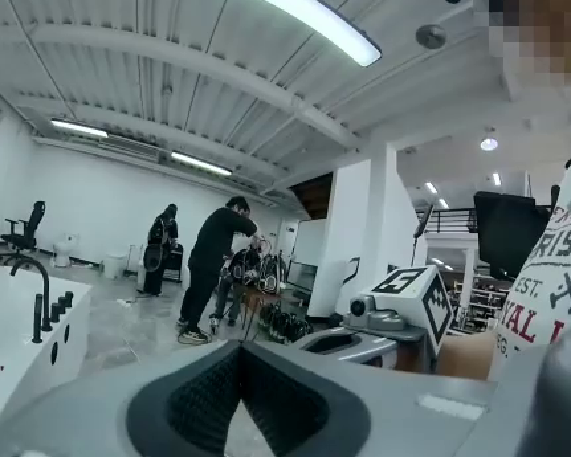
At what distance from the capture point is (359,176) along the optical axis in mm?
3181

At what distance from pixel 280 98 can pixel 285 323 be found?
9.001 feet

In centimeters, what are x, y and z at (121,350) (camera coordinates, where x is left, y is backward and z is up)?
(135.9, -114.7, -106.1)

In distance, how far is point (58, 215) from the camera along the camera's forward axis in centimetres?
257.2

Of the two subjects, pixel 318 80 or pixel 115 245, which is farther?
pixel 115 245

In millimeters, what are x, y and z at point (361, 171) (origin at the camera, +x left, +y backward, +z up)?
(-1215, -3188, 902)

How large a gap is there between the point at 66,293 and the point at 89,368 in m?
0.730

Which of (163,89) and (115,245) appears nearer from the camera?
(163,89)

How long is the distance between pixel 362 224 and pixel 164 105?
135.72 inches

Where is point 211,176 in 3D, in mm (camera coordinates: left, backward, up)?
(1741, -4517, 1281)

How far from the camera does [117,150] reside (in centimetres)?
307.2

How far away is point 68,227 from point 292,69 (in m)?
5.018

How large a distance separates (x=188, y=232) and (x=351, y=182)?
11.642 feet

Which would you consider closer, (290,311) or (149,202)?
(290,311)

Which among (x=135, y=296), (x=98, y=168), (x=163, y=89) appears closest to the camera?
(x=163, y=89)

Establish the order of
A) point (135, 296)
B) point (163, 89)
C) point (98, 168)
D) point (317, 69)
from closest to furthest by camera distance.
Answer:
1. point (317, 69)
2. point (163, 89)
3. point (135, 296)
4. point (98, 168)

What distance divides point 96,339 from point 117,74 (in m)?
3.099

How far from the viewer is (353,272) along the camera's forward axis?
2827 mm

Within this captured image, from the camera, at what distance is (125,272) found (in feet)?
10.959

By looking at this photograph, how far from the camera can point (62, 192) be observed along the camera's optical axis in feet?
8.647

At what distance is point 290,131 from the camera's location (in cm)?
279.3

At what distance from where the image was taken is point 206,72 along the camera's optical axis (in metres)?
1.582

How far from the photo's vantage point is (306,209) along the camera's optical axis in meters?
4.561
